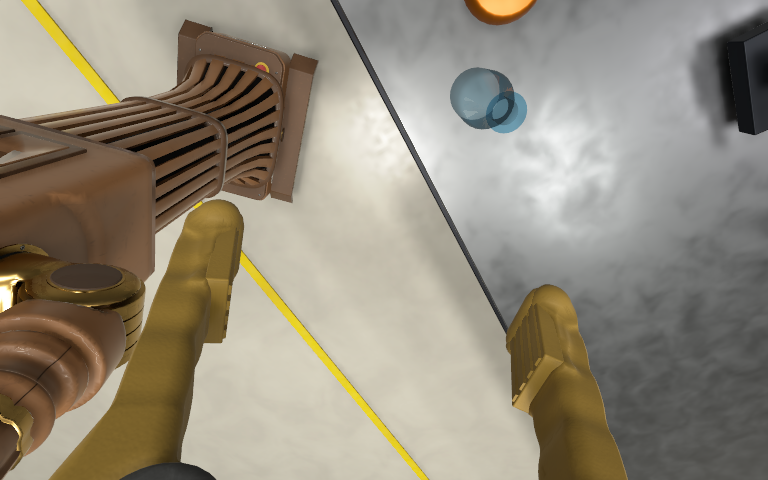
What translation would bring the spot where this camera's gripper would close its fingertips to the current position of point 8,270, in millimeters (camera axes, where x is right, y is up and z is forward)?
(-373, -17, 233)

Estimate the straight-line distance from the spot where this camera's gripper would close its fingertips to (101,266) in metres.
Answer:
0.423

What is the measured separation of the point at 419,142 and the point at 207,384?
2.170 m

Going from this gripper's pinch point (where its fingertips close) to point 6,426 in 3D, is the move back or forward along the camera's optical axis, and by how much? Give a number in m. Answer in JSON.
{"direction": "forward", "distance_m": 0.115}

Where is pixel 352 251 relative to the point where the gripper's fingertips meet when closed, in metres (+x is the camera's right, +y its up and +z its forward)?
(-0.148, -0.041, 1.605)

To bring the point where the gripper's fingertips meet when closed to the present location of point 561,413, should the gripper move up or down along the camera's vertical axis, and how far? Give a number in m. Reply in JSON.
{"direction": "down", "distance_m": 0.029}

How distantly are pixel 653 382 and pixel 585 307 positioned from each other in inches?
11.21

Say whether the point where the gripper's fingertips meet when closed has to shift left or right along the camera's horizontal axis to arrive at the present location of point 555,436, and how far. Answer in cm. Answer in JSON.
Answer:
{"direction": "right", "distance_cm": 4.1}

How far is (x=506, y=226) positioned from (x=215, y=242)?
2.067 feet

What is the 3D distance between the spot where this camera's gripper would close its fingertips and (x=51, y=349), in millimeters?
336

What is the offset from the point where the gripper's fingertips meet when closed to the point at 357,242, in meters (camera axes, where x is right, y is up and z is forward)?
(-0.123, 0.002, 1.582)

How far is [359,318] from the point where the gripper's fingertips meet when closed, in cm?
183.1

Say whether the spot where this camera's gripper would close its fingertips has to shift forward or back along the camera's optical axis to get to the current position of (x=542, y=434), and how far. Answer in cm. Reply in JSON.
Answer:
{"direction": "back", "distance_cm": 3.9}

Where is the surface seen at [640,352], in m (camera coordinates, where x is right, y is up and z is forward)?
(0.550, -0.241, 0.795)

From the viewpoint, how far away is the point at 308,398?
220.7cm

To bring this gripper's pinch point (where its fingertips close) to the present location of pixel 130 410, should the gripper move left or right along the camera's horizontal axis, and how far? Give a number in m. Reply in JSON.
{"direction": "left", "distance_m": 0.041}

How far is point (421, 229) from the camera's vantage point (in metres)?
1.675

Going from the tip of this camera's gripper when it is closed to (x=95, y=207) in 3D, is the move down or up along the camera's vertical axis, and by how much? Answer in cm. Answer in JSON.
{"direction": "up", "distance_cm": 5.6}

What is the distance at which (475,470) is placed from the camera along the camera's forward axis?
246.3 centimetres

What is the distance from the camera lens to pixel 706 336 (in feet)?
2.524
